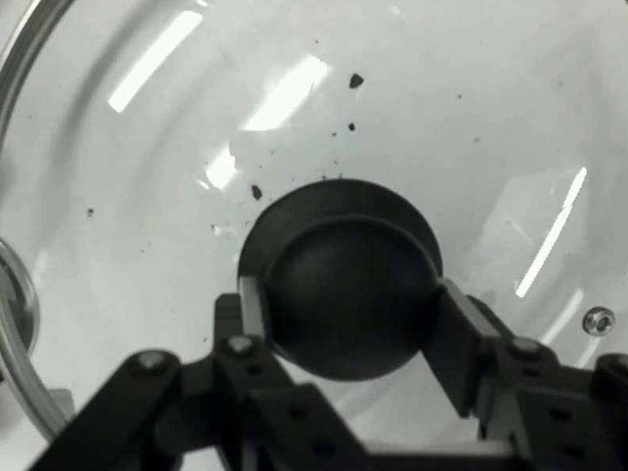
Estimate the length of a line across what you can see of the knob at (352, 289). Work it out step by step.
Real size ≈ 6.2 cm
Endpoints: (304, 186), (391, 371)
Size in pixels = √((391 - 304)² + (371 - 186)²) = 204 px
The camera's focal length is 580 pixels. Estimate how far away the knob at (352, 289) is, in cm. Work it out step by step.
Depth = focal length · real size / size in pixels = 580 · 6.2 / 204 = 17.6 cm
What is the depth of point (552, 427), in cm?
9.4
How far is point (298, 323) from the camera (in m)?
0.16
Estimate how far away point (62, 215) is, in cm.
26.6
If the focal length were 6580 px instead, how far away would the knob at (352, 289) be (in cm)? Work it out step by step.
Depth = focal length · real size / size in pixels = 6580 · 6.2 / 204 = 200.0 cm
